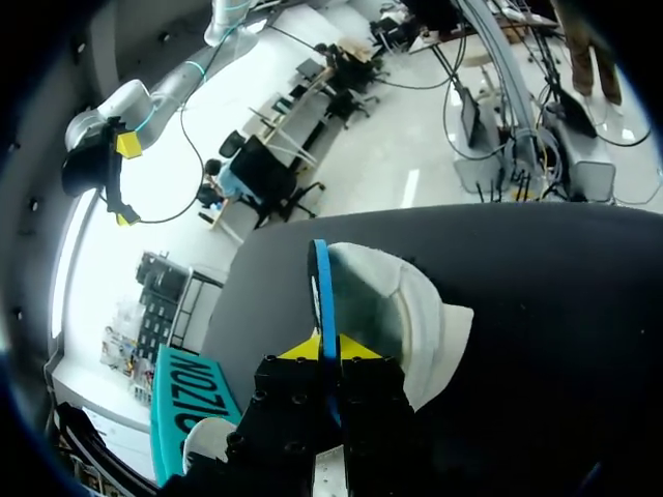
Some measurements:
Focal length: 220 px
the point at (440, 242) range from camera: 0.2 m
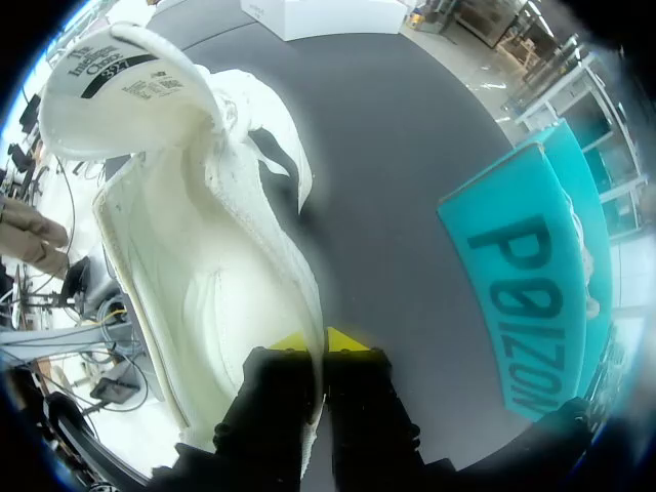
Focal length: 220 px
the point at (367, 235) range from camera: 0.2 m
